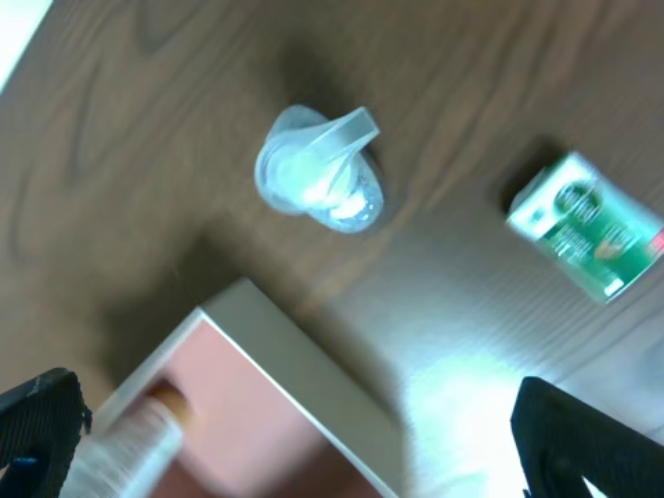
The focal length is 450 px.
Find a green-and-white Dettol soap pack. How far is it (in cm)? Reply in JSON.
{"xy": [587, 223], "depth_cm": 28.8}
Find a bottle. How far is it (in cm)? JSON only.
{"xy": [316, 177], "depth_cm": 19.4}
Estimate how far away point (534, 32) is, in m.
0.302
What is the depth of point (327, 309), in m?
0.370
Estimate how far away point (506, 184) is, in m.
0.322
